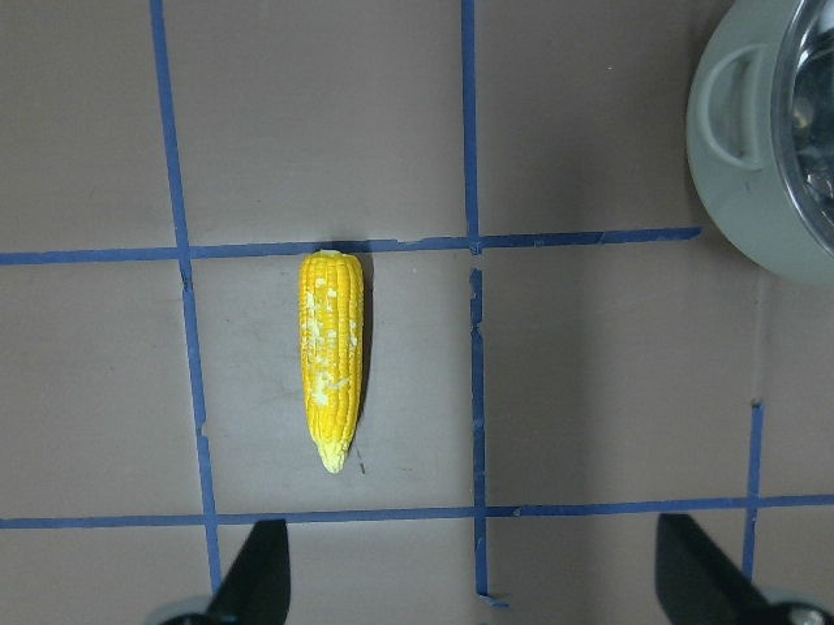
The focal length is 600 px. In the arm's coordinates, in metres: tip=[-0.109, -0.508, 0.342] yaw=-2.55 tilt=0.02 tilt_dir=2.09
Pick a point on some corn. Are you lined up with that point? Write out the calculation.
Corn: pixel (331, 274)
Going straight down, the gripper lands at: (439, 328)
Offset right in the picture ≈ -0.081 m
Offset up in the picture ≈ 0.050 m
Picture right, in the arm's axes = (cos(yaw), sin(yaw)) = (cos(-2.55), sin(-2.55)) = (-0.830, -0.558)
Picture up, in the arm's axes = (-sin(yaw), cos(yaw)) = (0.558, -0.830)
Move = offset right * picture right + offset up * picture up = -0.081 * (-0.830, -0.558) + 0.050 * (0.558, -0.830) = (0.095, 0.004) m
New position = tip + move = (-0.109, -0.508) + (0.095, 0.004) = (-0.014, -0.504) m
Length of the move = sqrt(0.095^2 + 0.004^2) = 0.095 m
Lined up (within 0.02 m)? 0.095 >= 0.02, so no
